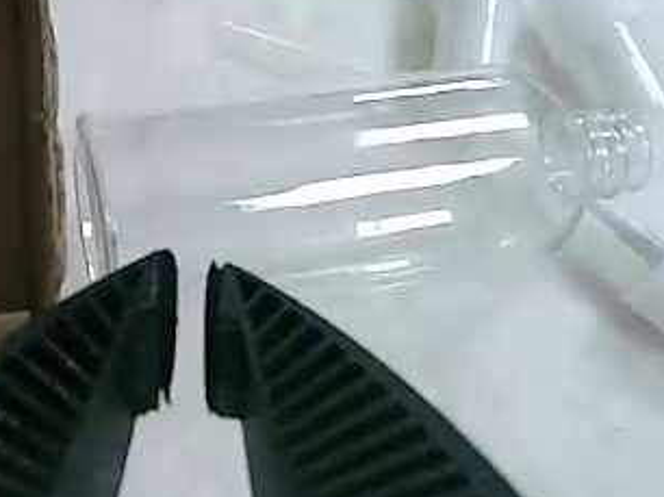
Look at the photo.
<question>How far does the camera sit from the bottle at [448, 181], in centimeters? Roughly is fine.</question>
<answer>Depth: 22 cm.</answer>
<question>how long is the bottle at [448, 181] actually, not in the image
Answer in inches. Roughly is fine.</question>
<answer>Roughly 5 in at its longest.</answer>
